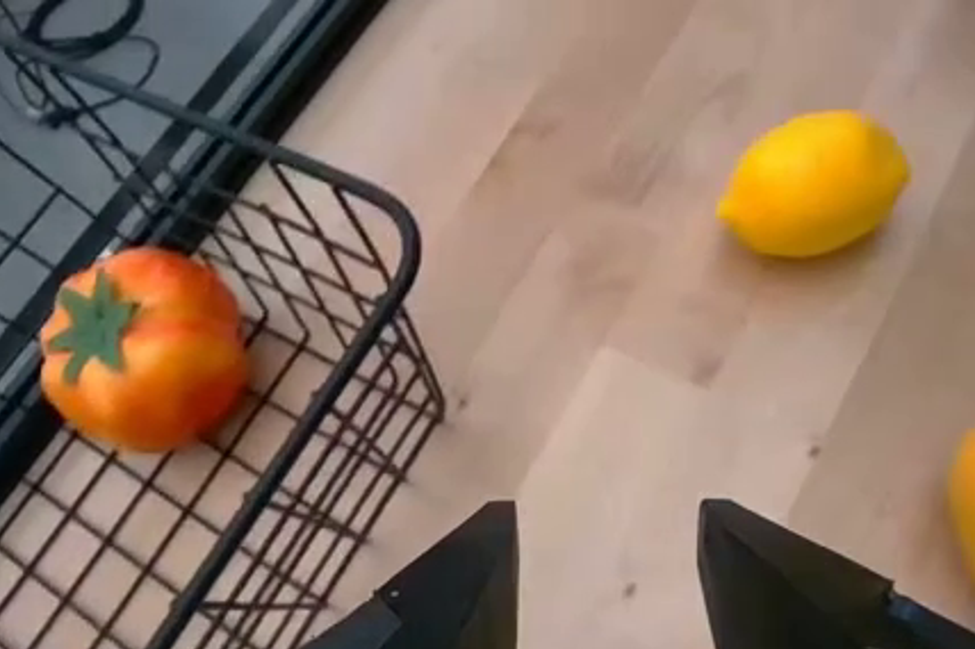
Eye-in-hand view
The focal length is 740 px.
distance between the orange-red tomato located at column 146, row 360 and the lemon located at column 818, row 181 - 10.0 inches
width of the lemon located at column 818, row 181 - 2.5 inches
depth at the lemon located at column 818, row 181 - 10.3 inches
the orange-red tomato camera range - 10.7 inches
